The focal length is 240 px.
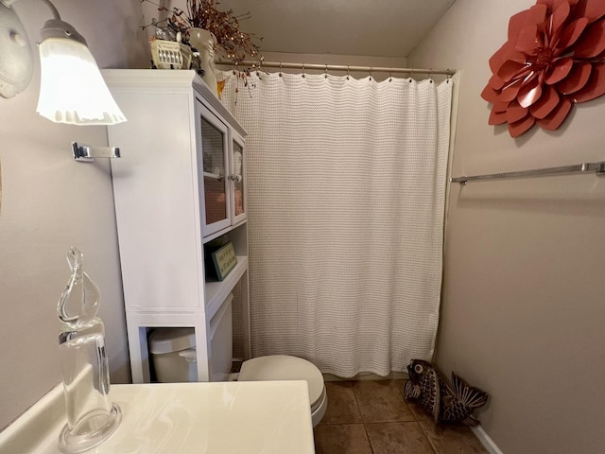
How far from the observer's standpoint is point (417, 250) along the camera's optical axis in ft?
4.86

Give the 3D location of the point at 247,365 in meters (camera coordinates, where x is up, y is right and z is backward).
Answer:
(-0.67, -0.27, -1.15)

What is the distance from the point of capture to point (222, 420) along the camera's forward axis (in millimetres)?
528

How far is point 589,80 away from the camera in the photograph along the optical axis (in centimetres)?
77

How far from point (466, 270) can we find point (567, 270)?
494mm

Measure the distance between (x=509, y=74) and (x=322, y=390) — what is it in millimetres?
1573

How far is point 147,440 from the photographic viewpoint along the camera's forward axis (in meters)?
0.48

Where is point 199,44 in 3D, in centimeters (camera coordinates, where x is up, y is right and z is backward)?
(61, -34, -79)

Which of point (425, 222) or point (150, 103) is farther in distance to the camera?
point (425, 222)

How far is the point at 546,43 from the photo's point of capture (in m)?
0.85

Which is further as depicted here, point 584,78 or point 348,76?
point 348,76

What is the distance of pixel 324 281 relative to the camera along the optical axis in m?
1.48

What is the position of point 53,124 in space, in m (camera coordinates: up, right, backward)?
(0.23, -0.55, -0.52)

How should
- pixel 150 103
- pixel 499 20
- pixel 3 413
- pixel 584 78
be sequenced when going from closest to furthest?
pixel 3 413 → pixel 150 103 → pixel 584 78 → pixel 499 20

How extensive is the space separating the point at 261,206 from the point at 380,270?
0.83 metres

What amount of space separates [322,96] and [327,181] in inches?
18.4

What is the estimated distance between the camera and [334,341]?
4.99ft

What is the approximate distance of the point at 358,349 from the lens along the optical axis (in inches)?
61.1

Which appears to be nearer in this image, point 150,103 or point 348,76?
point 150,103

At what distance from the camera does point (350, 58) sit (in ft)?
6.35

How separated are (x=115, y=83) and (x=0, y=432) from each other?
0.77 meters

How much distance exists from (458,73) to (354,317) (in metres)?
1.57

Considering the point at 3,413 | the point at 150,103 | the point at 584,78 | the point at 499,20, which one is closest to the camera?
the point at 3,413
